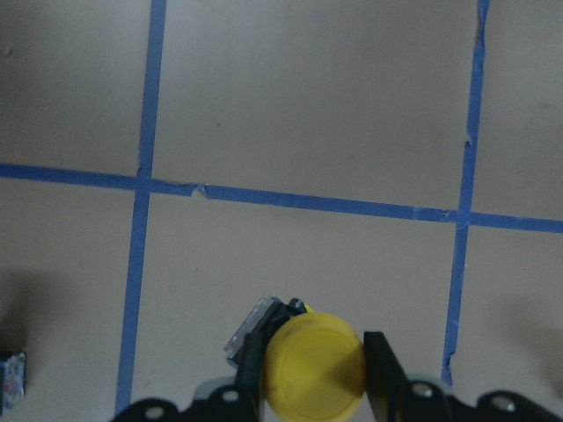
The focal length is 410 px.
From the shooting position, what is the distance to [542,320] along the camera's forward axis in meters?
0.322

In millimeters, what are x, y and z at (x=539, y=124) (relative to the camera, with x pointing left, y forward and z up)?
(-201, 319, 68)

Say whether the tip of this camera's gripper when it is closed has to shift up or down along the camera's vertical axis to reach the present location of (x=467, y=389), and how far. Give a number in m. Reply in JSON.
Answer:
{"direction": "down", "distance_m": 0.080}

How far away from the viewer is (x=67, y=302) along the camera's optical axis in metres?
0.283

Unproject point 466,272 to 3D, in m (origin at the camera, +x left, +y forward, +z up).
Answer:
(-0.141, 0.314, -0.047)

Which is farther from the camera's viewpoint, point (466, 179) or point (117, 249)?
point (466, 179)

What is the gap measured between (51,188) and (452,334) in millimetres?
312

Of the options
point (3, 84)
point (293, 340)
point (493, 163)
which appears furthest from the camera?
point (493, 163)

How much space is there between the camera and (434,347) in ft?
1.024

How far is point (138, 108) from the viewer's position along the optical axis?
28.7 centimetres

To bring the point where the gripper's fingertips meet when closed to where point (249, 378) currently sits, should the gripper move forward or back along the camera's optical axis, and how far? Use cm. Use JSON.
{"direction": "back", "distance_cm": 3.7}

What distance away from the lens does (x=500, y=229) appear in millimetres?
317

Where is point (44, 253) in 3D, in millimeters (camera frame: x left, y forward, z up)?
(165, 281, -29)

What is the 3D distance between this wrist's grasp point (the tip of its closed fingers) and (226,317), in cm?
14.6

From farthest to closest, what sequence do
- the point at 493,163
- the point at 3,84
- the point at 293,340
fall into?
the point at 493,163, the point at 3,84, the point at 293,340

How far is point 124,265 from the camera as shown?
0.287m

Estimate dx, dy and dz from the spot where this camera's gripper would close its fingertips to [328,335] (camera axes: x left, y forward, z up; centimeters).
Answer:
(-0.4, -1.3, 1.3)

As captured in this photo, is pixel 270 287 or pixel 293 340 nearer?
pixel 293 340

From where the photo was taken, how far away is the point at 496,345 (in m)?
0.318

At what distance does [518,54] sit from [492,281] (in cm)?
17.8

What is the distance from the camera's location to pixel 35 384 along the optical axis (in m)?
0.282

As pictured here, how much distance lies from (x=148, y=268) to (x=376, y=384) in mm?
200

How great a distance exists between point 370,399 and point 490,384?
227 millimetres

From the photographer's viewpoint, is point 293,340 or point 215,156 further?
point 215,156

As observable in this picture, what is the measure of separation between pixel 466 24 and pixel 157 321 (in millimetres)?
320

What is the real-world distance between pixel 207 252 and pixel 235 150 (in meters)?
0.076

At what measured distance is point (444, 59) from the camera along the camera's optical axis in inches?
12.22
